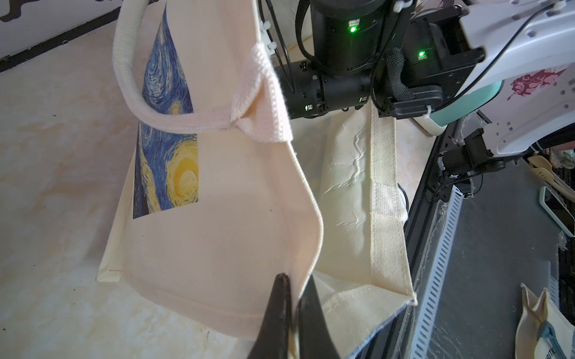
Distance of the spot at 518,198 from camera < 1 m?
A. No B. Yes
B.
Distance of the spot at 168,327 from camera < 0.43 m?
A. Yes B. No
A.
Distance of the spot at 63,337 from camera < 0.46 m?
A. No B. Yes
B.
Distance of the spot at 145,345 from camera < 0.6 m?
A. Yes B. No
A.
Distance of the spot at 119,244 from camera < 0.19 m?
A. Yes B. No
B.
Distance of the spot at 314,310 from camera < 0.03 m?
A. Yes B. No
B.
